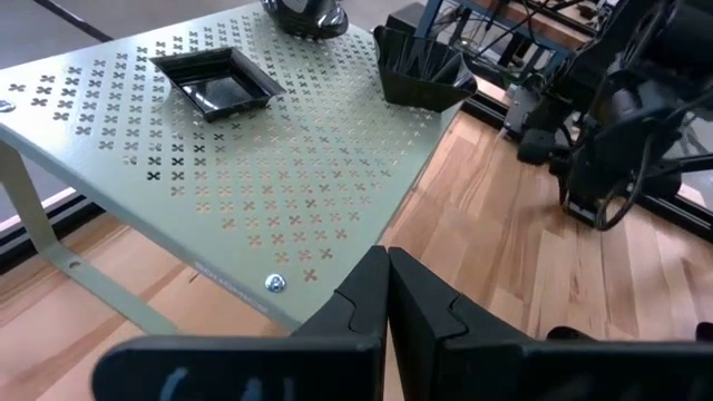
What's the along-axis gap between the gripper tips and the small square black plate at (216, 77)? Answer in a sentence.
To be level with the small square black plate at (216, 77), the gripper must still advance 16.5 centimeters.
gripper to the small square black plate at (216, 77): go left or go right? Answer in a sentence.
In this image, the small square black plate at (216, 77) sits on the gripper's left.
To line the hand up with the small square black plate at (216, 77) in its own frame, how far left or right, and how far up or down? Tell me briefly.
Move 10.9 centimeters to the left and 5.3 centimeters up.
